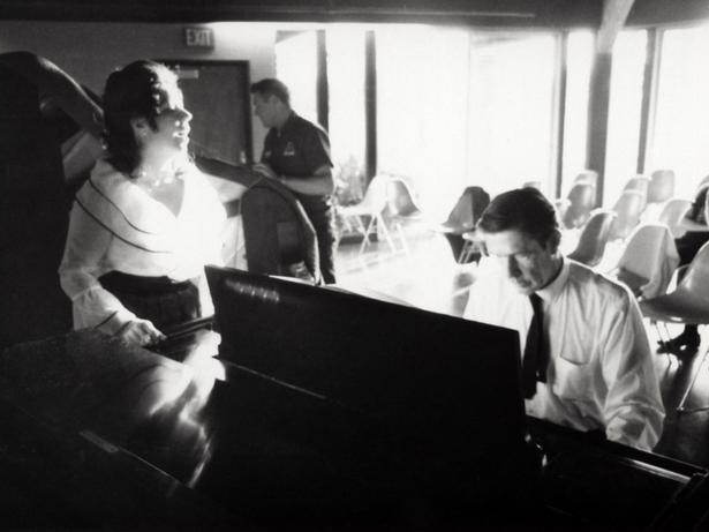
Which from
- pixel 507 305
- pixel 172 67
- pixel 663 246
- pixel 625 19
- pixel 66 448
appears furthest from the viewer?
pixel 625 19

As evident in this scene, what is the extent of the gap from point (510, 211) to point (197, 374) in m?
1.01

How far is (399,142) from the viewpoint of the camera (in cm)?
976

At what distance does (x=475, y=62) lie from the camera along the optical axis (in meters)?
9.98

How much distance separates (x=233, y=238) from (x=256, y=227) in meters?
0.10

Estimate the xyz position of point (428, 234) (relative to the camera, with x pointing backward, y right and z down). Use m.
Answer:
(-10.20, 1.10, -0.47)

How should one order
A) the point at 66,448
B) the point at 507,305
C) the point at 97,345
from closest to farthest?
the point at 66,448 < the point at 97,345 < the point at 507,305

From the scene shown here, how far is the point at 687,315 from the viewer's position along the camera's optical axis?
4.22 m

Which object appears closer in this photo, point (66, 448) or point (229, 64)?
point (66, 448)

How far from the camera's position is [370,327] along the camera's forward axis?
1248 millimetres

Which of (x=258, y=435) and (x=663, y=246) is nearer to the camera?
(x=258, y=435)

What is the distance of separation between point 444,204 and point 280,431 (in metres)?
9.23

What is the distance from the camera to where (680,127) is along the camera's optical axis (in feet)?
33.5

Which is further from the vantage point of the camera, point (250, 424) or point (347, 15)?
point (347, 15)

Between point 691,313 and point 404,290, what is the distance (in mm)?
3003

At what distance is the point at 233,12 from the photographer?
297 inches

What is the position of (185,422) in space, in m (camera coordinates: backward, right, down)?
(-1.45, -0.36, 0.33)

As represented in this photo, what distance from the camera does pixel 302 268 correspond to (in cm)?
239

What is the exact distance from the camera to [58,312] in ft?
8.52

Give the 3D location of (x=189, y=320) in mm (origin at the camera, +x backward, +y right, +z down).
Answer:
(-2166, -522, 172)

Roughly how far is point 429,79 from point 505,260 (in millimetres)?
8293

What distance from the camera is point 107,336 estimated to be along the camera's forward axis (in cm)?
191

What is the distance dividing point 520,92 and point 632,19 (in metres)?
1.81
